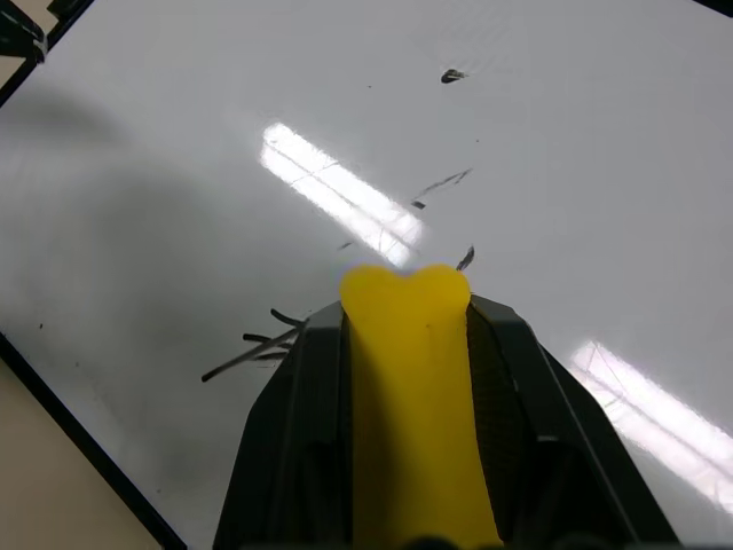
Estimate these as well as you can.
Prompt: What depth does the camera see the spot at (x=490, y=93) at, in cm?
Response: 13.1 centimeters

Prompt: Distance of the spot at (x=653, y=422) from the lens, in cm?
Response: 10.8 centimeters

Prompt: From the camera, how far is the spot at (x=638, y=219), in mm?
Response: 119 millimeters

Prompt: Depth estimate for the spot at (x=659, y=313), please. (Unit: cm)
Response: 11.3 centimeters

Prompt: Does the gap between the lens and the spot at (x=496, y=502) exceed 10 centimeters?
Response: no

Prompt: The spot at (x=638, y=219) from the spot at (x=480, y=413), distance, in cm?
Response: 7.6 centimeters

